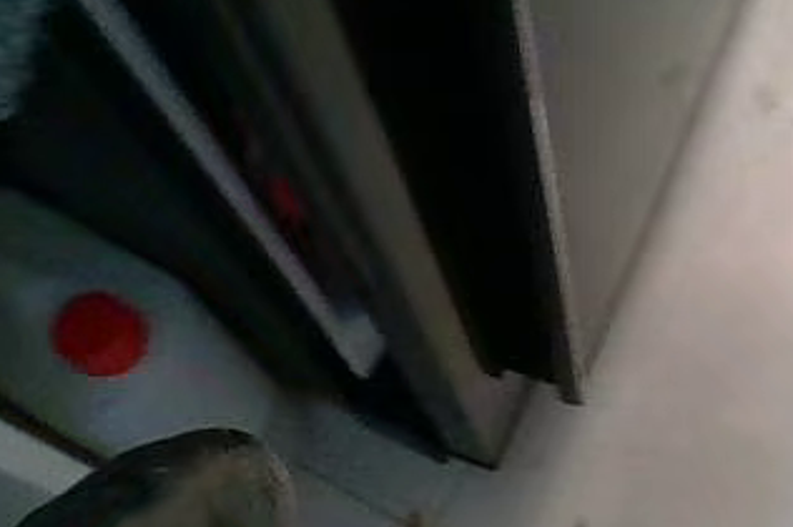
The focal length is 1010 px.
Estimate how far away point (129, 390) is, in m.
0.510
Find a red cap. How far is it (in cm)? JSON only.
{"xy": [79, 342], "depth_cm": 49.7}
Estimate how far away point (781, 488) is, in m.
0.654
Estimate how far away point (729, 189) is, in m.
0.734
